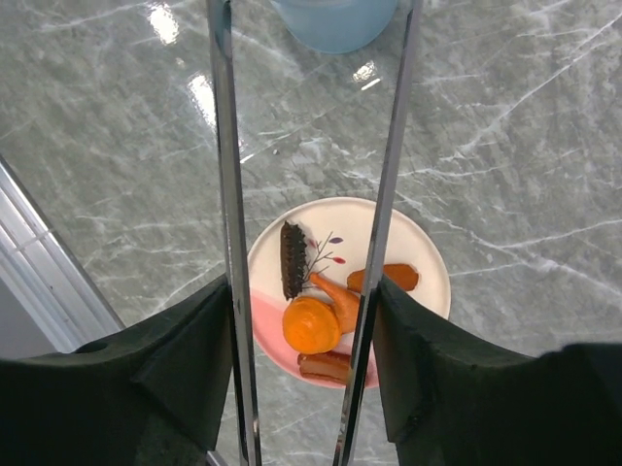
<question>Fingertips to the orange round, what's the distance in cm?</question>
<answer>22.8 centimeters</answer>
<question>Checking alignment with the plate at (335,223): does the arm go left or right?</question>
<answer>right</answer>
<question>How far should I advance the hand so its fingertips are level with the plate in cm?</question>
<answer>16.0 centimeters</answer>
